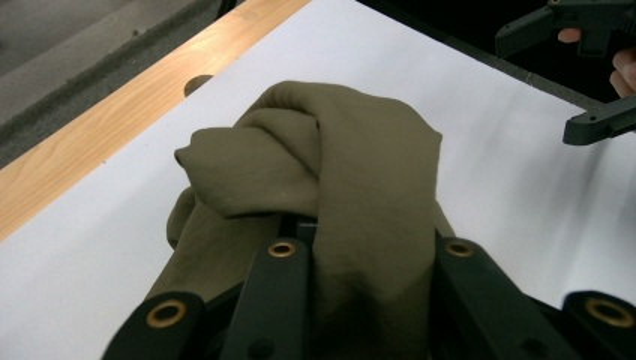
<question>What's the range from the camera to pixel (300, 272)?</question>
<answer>Pixel (300, 272) sits 6.7 cm from the camera.</answer>
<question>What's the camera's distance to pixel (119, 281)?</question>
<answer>Judging by eye, pixel (119, 281) is 28.1 cm from the camera.</answer>
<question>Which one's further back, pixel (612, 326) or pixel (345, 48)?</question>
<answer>Between pixel (345, 48) and pixel (612, 326), the one that lies farther from the camera is pixel (345, 48).</answer>
